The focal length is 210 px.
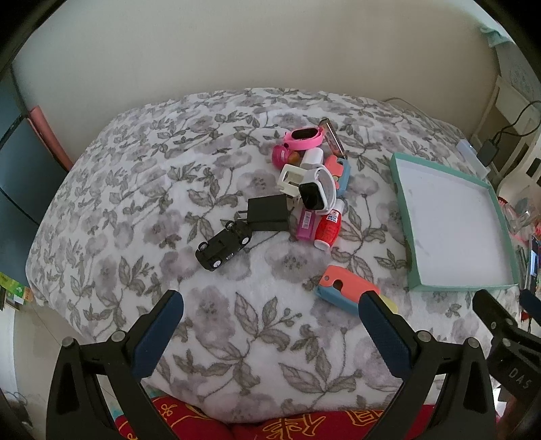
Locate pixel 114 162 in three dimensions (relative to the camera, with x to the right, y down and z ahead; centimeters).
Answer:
(-39.9, -17.9, 40.1)

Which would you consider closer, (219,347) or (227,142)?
(219,347)

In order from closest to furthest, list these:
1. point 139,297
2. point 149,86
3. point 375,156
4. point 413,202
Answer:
point 139,297, point 413,202, point 375,156, point 149,86

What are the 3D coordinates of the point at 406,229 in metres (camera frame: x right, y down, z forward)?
(0.188, -0.004, 0.242)

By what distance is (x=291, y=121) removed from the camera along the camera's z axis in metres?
0.39

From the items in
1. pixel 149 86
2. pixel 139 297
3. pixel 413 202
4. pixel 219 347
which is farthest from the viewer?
pixel 149 86

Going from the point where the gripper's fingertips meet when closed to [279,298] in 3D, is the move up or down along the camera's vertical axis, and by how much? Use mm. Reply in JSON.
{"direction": "down", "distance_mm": 41}

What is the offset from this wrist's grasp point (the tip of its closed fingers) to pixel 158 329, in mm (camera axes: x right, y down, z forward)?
(-49, 8, -55)

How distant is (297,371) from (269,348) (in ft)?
0.13

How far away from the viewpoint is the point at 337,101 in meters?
0.43

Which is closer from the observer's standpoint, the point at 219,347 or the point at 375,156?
the point at 219,347

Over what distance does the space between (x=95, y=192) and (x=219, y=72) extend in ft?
1.59

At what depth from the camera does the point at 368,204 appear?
0.28 meters

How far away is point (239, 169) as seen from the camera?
1.092 feet

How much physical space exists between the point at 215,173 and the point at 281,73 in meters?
0.40

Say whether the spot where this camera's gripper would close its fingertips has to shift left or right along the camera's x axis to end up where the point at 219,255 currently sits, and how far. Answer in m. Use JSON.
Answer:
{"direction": "left", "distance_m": 0.058}

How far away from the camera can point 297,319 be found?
219mm

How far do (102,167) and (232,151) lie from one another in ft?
1.26

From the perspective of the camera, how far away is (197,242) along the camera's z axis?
0.897 feet

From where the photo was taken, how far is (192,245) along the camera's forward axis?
0.893 ft

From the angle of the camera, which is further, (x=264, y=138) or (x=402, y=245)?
(x=264, y=138)

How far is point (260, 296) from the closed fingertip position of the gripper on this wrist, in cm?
11.2

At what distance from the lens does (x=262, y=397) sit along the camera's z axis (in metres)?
0.17

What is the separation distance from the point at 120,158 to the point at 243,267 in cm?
44.0

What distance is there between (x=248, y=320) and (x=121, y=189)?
0.36 metres

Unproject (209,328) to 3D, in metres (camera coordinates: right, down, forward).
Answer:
(-0.070, 0.112, 0.218)

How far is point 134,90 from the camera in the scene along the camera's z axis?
0.52m
